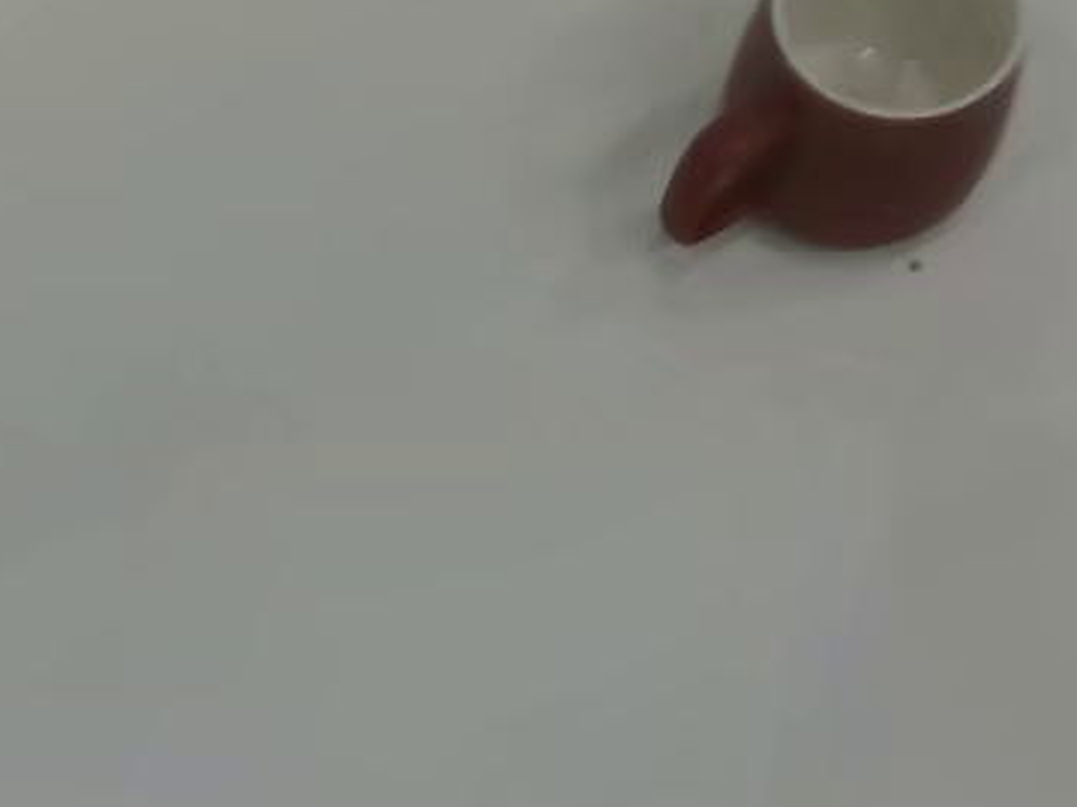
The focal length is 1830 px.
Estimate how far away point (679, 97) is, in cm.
67.7
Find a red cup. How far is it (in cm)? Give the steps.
Position in the image: (877, 61)
Opposite edges: (742, 43), (986, 165)
Size in the image = √((986 − 742)² + (165 − 43)²) = 273 px
Actual size ≈ 9.1 cm
Depth = focal length × actual size ÷ size in the image = 1830 × 9.1 ÷ 273 = 61.0 cm
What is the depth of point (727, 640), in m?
0.619
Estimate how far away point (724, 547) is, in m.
0.629
